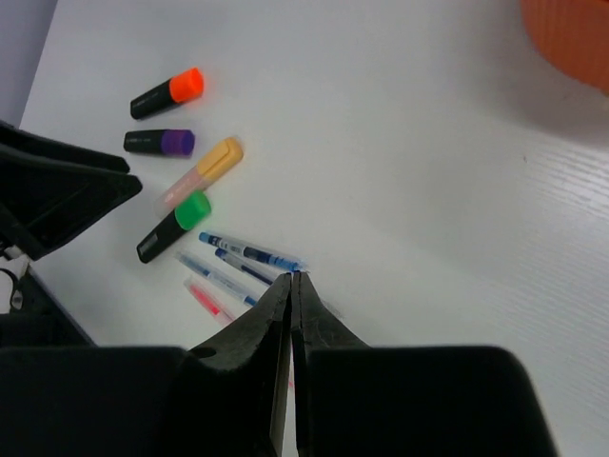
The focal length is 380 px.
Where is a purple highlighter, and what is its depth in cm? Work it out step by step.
Position in the image: (172, 143)
Endpoints: (159, 129), (159, 154)
Size in pixels = 154 - 129 = 25 px
Actual size ≈ 2.5 cm
Depth = focal length · actual size / size in pixels = 380 · 2.5 / 25 = 38.0 cm
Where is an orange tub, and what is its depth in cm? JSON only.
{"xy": [567, 30], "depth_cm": 16.4}
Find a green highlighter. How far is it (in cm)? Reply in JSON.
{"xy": [193, 209], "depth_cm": 35.3}
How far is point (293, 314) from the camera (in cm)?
10.2
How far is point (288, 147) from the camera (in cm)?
32.1
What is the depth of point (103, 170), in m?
0.261
